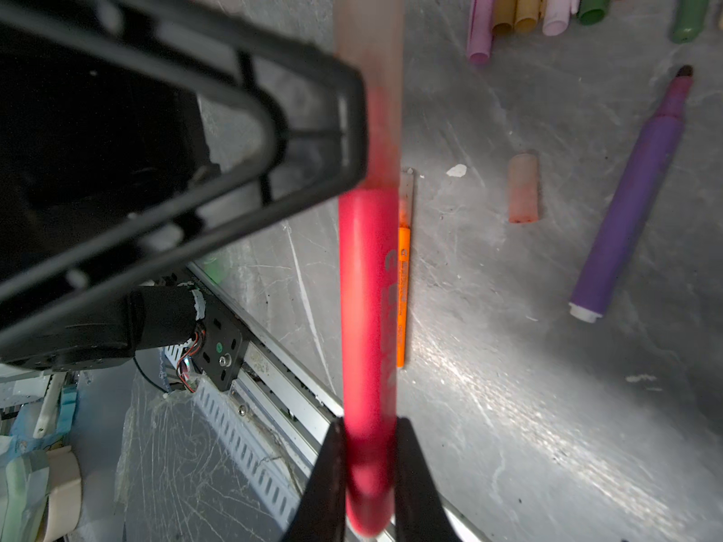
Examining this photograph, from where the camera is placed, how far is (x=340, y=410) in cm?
25.5

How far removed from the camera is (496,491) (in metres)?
0.19

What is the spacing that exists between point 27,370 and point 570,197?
41.0 centimetres

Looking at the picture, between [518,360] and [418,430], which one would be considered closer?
[518,360]

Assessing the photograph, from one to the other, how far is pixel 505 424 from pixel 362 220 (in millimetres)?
178

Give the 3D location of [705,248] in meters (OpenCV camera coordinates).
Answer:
(0.163, -0.010, 0.140)

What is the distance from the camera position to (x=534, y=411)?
7.03 inches

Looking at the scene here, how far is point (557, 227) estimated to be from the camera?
174 millimetres

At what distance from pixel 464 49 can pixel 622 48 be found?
9.1cm

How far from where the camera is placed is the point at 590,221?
0.17 meters

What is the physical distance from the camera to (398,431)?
0.08 metres

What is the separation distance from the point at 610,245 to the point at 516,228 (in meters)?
0.05

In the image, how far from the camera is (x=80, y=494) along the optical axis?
0.54m

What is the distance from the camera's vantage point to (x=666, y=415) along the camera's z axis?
147 millimetres

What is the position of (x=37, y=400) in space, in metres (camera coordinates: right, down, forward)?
(-0.626, 0.234, 0.605)

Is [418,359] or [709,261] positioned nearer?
[709,261]

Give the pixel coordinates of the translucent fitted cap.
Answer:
[366, 70]
